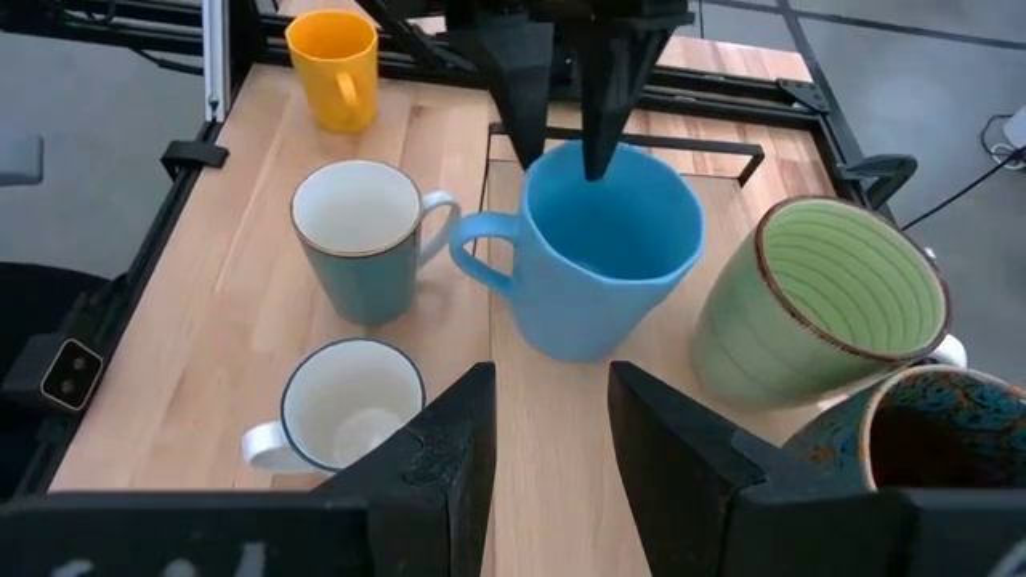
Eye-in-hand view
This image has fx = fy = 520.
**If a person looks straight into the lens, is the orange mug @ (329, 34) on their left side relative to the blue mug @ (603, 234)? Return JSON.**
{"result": "no"}

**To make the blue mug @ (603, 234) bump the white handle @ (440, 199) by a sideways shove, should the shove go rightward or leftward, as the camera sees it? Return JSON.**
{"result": "leftward"}

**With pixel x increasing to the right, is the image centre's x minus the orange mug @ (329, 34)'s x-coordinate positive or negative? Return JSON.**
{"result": "positive"}

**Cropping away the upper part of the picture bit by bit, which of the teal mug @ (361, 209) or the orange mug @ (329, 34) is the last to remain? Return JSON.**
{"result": "the teal mug"}

